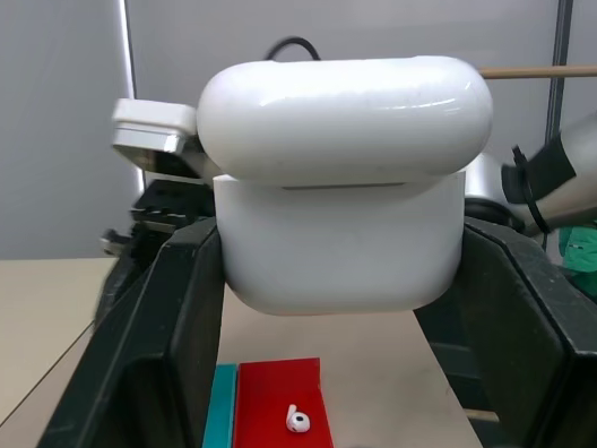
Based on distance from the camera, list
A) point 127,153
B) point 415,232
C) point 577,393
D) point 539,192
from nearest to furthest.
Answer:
point 577,393, point 415,232, point 127,153, point 539,192

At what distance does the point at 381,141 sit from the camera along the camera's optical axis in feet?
0.233

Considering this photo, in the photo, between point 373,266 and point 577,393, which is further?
point 373,266

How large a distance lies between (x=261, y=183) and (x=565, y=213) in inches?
11.22

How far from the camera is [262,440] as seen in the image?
31.6 centimetres

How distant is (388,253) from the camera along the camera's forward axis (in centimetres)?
8.8

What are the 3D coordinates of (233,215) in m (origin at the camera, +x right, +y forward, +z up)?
(-0.013, 0.087, 0.002)

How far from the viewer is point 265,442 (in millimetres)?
314

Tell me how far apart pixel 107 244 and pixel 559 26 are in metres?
1.177

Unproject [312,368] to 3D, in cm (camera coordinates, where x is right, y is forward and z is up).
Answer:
(1.2, 37.4, -12.0)

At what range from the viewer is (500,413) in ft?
0.242

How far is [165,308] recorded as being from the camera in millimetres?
65

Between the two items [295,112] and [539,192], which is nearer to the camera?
[295,112]

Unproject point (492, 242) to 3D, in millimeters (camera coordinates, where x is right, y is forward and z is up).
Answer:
(36, 83, -3)

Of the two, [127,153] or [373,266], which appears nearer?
[373,266]

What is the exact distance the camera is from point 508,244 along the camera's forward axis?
80mm

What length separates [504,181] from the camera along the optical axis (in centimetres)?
31.1

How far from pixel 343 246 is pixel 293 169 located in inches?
0.83

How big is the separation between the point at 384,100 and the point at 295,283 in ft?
0.131

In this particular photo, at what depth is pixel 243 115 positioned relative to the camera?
0.071m

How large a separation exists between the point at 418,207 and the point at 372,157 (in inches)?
0.71

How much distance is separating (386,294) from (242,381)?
30.8 cm

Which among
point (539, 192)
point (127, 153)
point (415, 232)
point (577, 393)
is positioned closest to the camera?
point (577, 393)
